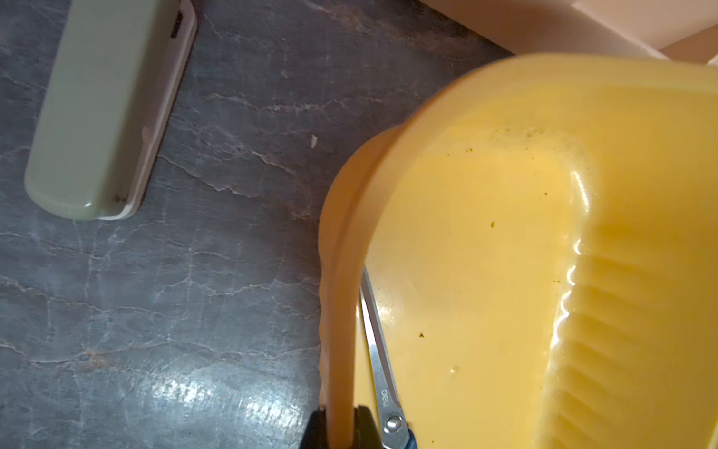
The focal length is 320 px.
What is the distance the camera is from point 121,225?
0.151 m

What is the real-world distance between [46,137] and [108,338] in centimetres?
9.1

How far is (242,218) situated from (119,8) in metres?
0.091

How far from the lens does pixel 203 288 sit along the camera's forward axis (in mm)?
161

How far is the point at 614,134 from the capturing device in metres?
0.138

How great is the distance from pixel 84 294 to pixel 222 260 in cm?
6.6

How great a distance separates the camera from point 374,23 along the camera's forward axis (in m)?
0.182

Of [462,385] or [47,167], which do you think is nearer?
[47,167]

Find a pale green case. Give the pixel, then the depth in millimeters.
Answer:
[109,93], 117 millimeters

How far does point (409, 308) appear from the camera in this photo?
15.0cm

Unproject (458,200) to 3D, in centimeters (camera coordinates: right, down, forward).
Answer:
(4.4, -0.9, 14.7)

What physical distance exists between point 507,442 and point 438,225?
137 millimetres

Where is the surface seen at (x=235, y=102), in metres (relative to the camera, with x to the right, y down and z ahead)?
(-0.064, -0.058, 0.164)

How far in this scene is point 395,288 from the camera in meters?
0.146

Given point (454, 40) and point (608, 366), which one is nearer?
point (608, 366)

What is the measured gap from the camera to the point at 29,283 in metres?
0.142

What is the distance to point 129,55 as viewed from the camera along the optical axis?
4.66 inches
